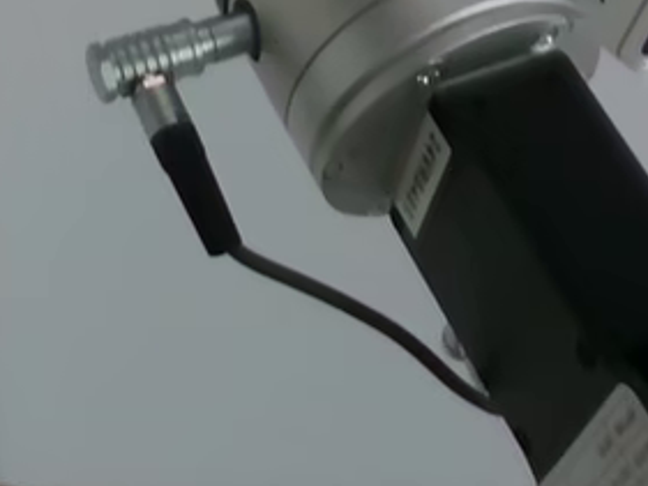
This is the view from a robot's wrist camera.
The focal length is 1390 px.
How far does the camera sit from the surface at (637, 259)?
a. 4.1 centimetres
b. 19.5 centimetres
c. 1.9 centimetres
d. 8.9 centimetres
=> b
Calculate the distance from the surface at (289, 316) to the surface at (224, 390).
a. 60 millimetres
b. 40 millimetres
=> a
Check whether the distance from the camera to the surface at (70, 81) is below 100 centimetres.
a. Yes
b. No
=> a
